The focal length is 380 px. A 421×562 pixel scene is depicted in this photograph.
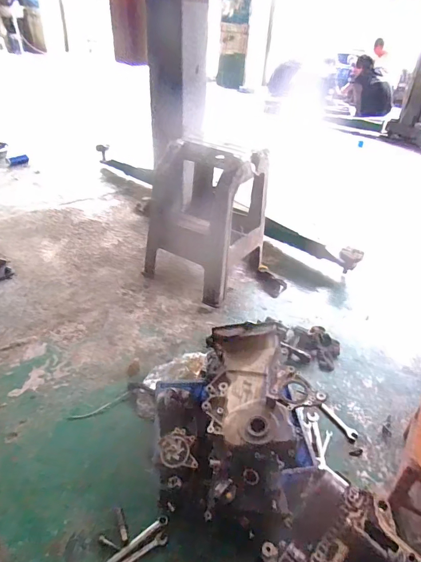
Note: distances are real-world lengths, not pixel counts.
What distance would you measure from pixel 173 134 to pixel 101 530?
4.732 ft

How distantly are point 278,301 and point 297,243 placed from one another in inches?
17.75

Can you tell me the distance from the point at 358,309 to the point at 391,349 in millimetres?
266

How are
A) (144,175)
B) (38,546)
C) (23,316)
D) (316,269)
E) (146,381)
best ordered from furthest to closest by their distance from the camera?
(144,175) > (316,269) > (23,316) > (146,381) > (38,546)

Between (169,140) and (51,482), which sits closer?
(51,482)

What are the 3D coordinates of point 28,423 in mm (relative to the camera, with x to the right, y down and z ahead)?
(-558, 439, 1176)

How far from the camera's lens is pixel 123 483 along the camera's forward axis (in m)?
1.03

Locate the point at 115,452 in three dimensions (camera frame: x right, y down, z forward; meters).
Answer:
(-0.275, 0.496, 1.106)

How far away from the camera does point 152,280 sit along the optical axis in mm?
1797

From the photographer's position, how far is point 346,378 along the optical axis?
56.01 inches

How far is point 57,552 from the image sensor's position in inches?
35.81

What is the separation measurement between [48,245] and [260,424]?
1.49m

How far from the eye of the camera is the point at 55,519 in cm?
96.5

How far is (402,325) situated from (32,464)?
4.936 feet

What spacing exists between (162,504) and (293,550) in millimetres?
647

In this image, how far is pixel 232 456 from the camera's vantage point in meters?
0.95

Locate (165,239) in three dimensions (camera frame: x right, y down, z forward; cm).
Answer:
(-20.7, -19.1, 176.3)

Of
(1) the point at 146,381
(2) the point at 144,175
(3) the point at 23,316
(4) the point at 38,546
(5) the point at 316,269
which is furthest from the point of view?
(2) the point at 144,175

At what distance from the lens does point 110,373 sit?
1.35m

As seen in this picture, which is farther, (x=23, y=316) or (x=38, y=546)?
(x=23, y=316)

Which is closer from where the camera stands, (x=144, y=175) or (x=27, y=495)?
(x=27, y=495)

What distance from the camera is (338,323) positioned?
5.353 feet

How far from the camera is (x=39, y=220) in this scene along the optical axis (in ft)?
7.01
